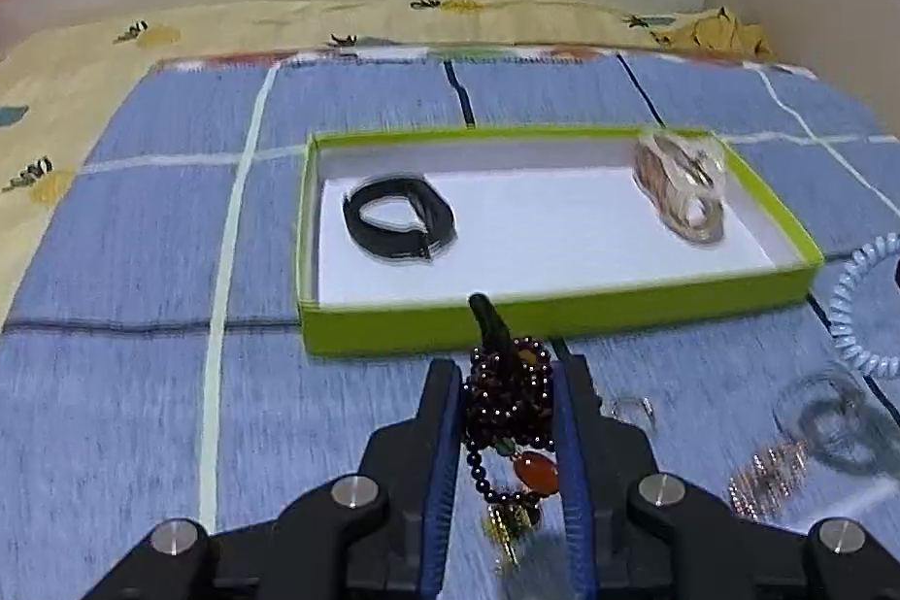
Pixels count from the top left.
What's the length of the vector from the black scrunchie seen at (x=391, y=243) to the green box seen at (x=585, y=195)? Report lengths in inches. around 5.4 inches
Where along the depth axis is the green box, counting from the camera? Report lengths in inches. around 15.2 inches
At what distance from the camera does the black scrunchie seen at (x=391, y=243) appear? Report lengths in inches. around 12.3 inches
Estimate the black scrunchie seen at (x=391, y=243)'s real width, not how big it looks in the image. Report lengths in inches. around 2.3 inches
